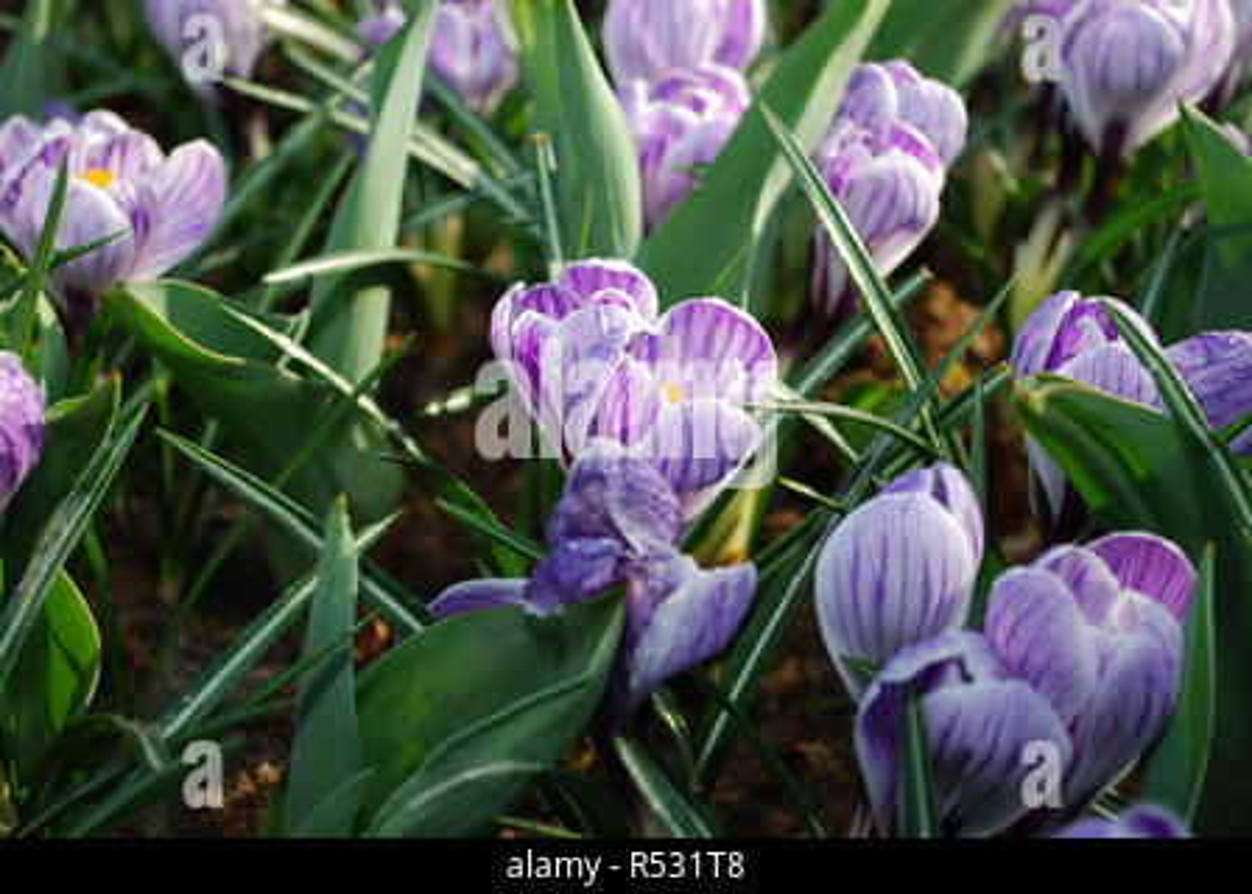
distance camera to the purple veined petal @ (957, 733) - 409 mm
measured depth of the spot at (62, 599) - 502 mm
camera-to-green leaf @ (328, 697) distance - 451 mm
